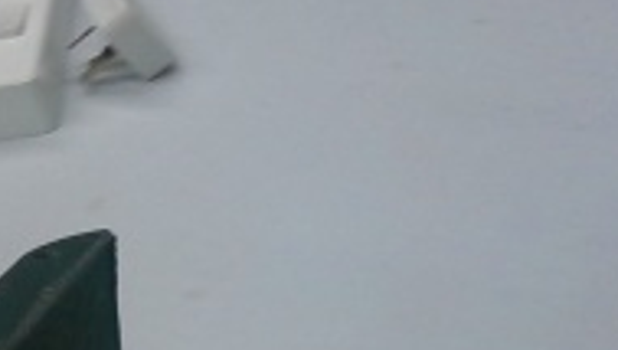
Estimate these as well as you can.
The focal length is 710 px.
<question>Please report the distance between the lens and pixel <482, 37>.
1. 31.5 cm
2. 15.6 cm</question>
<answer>1.</answer>
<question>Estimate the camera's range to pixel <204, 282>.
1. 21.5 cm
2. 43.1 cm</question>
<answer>1.</answer>
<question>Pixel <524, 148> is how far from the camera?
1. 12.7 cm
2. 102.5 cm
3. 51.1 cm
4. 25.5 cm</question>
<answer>4.</answer>
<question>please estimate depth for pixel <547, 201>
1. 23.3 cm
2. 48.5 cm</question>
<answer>1.</answer>
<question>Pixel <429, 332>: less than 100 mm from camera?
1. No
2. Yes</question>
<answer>1.</answer>
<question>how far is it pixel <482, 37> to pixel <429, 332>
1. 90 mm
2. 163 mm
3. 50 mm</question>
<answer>2.</answer>
